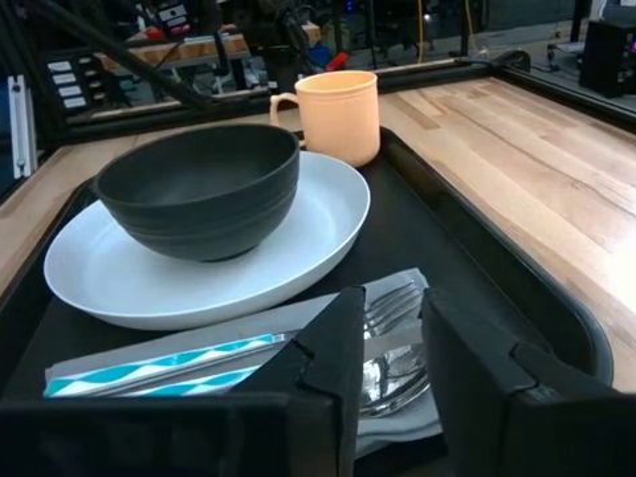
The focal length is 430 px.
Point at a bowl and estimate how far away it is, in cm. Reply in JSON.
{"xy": [191, 166], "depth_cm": 37.3}
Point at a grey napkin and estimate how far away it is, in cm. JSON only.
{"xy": [411, 424], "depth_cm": 20.1}
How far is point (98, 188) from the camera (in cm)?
29.3
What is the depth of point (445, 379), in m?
0.09
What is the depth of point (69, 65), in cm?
154.9
